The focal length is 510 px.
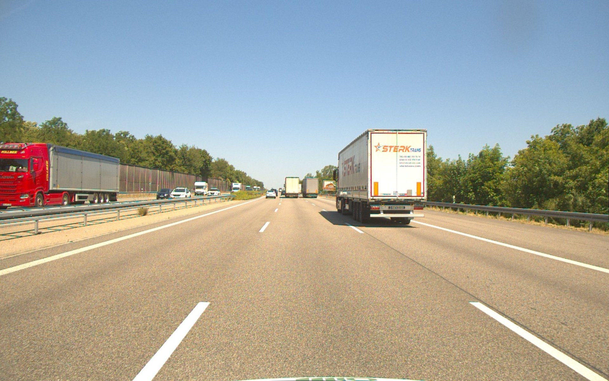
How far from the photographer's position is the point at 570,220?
28845mm

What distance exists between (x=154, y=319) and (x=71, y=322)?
90 cm

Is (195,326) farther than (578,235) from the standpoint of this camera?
No

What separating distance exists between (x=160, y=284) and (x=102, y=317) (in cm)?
201

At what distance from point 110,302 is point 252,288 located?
2.05 m

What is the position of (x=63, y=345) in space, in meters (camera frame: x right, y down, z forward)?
(-2.38, 1.46, 4.95)

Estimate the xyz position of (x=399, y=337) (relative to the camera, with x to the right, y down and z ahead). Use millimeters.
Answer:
(954, 1511, 5423)

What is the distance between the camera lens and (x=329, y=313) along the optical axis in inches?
252

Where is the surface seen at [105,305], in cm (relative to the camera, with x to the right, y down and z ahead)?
(-266, 147, 668)

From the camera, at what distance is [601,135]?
64839mm

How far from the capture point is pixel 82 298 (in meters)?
7.09

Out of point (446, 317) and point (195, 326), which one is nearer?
point (195, 326)

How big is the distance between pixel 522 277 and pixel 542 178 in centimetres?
2744

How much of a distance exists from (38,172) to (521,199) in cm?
3150

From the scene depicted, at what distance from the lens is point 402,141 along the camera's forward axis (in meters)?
21.0

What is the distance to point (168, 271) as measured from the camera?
9444 millimetres

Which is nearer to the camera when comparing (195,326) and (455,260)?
(195,326)

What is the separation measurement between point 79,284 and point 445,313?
18.5 feet

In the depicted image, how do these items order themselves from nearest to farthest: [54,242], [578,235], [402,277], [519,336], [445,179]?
[519,336], [402,277], [54,242], [578,235], [445,179]

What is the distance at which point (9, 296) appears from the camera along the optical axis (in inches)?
285

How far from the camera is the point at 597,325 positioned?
19.6 feet

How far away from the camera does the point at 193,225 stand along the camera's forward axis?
21.2 metres

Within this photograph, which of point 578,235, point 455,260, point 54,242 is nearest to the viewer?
point 455,260
